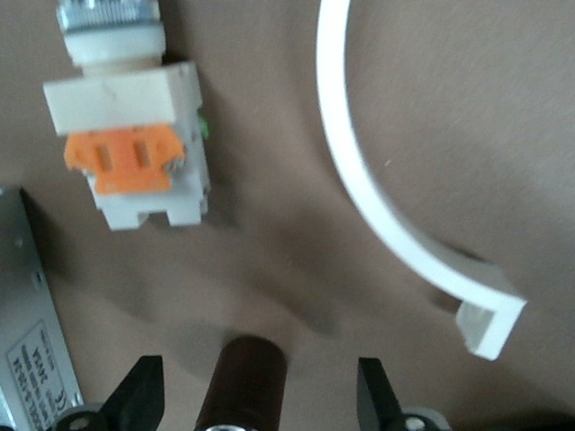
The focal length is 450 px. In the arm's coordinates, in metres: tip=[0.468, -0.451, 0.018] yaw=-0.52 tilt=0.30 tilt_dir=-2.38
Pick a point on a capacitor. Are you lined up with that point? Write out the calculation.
Capacitor: at (238, 424)
Where the gripper would land: (259, 392)
Offset right in the picture ≈ -0.005 m
Offset up in the picture ≈ 0.001 m
Picture right, in the arm's axes = (cos(yaw), sin(yaw)) = (cos(-0.52), sin(-0.52)) = (0.868, -0.497)
Picture up, in the arm's axes = (-sin(yaw), cos(yaw)) = (0.497, 0.868)
Move = offset right × picture right + offset up × picture up = -0.005 × (0.868, -0.497) + 0.001 × (0.497, 0.868) = (-0.004, 0.003) m
Goal = tip + move = (0.468, -0.451) + (-0.004, 0.003) = (0.464, -0.448) m
Distance to move = √((-0.004)² + 0.003²) = 0.005 m
Lined up (within 0.02 m)? 0.005 < 0.02, so yes
